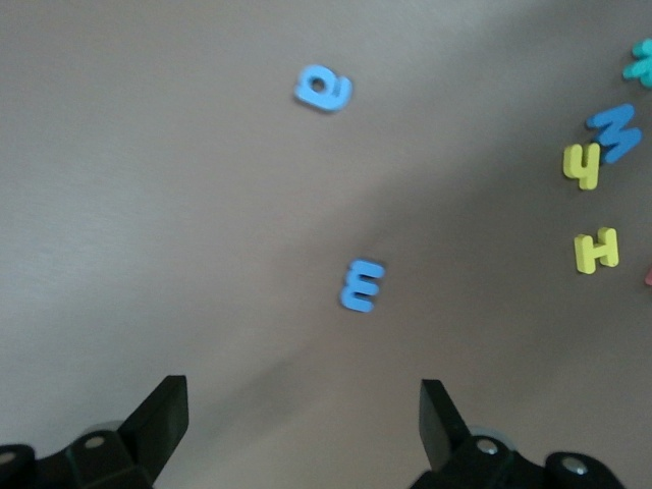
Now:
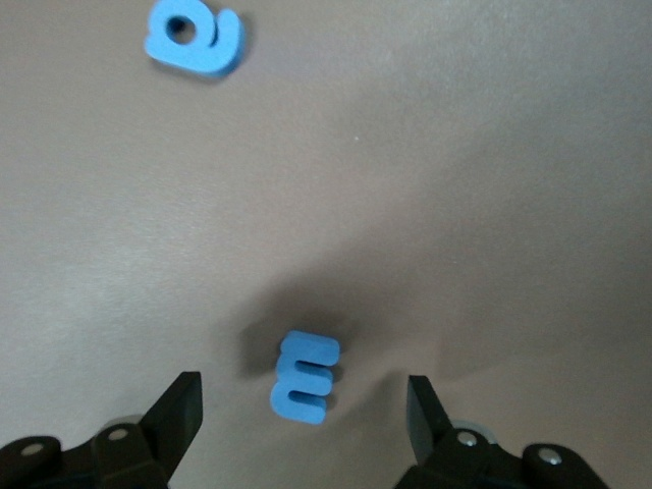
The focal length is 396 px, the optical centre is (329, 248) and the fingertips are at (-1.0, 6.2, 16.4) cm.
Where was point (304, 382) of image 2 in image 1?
[362, 287]
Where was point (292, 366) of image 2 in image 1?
[356, 277]
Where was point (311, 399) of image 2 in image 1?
[365, 297]
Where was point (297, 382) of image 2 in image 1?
[358, 287]
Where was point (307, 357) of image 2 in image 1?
[365, 272]
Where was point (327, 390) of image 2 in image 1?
[375, 292]
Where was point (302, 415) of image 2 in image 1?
[358, 306]
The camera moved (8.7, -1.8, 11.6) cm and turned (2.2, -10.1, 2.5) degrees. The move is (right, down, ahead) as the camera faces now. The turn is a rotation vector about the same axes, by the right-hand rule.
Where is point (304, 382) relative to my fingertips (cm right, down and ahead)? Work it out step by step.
In image 1: (362, 287)
Lens distortion: small
With the camera's turn undone = (362, 287) rotated by (-2.2, 10.1, -2.5) degrees = (437, 301)
Disparity in x = 437 − 304 = 133 px
Pixels from centre = 437 − 329 = 108 px
Depth = (focal length × move right − pixels from centre × move ahead) ÷ disparity = (396 × 8.7 − 108 × 11.6) ÷ 133 = (3445.2 − 1252.8) ÷ 133 = 2192.4 ÷ 133 = 16.5 cm
Right of the camera = (x − centre x) × depth ÷ focal length = (304 − 329) × 16.5 ÷ 396 = -1.0 cm
Down from the camera = (y − centre y) × depth ÷ focal length = (382 − 248) × 16.5 ÷ 396 = 5.6 cm
Offset = (right, down, depth) − fingertips = (-1.0, 5.6, 16.5) − (-1.0, 6.2, 16.4) = (0.0, -0.6, 0.1) cm
Would the fingertips close on that exact spot? yes
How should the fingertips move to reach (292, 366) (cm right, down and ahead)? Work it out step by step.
In image 1: (356, 277)
Lens distortion: small
With the camera's turn undone = (356, 277) rotated by (-2.2, 10.1, -2.5) degrees = (430, 291)
Disparity in x = 430 − 292 = 138 px
Pixels from centre = 430 − 329 = 101 px
Depth = (focal length × move right − pixels from centre × move ahead) ÷ disparity = (396 × 8.7 − 101 × 11.6) ÷ 138 = (3445.2 − 1171.6) ÷ 138 = 2273.6 ÷ 138 = 16.5 cm
Right of the camera = (x − centre x) × depth ÷ focal length = (292 − 329) × 16.5 ÷ 396 = -1.5 cm
Down from the camera = (y − centre y) × depth ÷ focal length = (366 − 248) × 16.5 ÷ 396 = 4.9 cm
Offset = (right, down, depth) − fingertips = (-1.5, 4.9, 16.5) − (-1.0, 6.2, 16.4) = (-0.5, -1.3, 0.1) cm
Would the fingertips close on that exact spot? maybe
